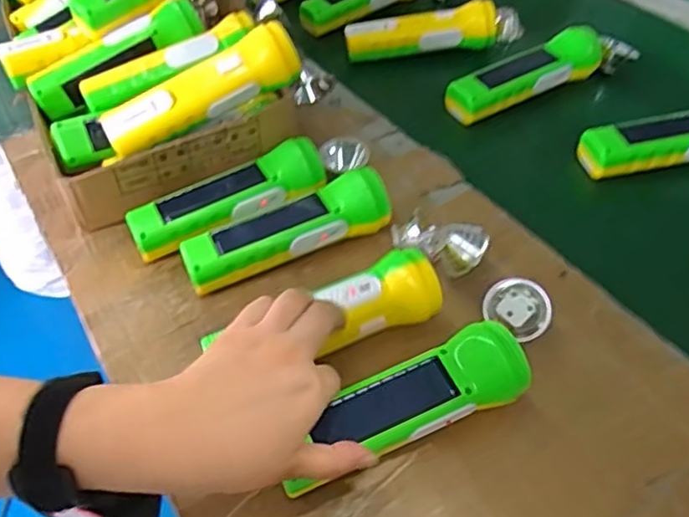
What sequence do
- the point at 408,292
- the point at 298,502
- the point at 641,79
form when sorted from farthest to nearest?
the point at 641,79 > the point at 408,292 > the point at 298,502

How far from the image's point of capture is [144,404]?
0.31m

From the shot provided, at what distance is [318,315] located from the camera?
1.202 ft

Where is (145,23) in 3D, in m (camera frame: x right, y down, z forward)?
(-0.182, -0.214, 0.557)

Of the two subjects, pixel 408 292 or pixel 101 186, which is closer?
pixel 408 292

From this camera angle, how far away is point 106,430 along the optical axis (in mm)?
306

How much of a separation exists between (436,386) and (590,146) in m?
0.29

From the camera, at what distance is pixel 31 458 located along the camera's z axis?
0.31m

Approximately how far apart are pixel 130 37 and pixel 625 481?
0.51 metres

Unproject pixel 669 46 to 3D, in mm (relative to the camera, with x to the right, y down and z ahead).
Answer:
(446, -294, 903)

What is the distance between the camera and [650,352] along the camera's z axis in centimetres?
45.7

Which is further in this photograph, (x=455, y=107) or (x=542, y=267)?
(x=455, y=107)

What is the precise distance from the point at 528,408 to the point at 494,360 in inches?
1.83

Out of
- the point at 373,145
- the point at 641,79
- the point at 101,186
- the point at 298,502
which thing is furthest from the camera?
the point at 641,79

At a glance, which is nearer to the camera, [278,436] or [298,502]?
[278,436]

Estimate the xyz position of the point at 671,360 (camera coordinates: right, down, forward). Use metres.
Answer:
(0.220, 0.068, 0.454)

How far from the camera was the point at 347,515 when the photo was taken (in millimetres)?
381

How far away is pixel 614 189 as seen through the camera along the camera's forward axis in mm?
594

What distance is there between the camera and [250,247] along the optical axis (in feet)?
1.54

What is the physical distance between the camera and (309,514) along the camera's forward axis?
1.248ft

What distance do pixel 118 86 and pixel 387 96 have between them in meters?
0.32

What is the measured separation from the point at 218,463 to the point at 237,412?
2.7 centimetres

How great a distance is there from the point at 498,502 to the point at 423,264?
15.3 centimetres
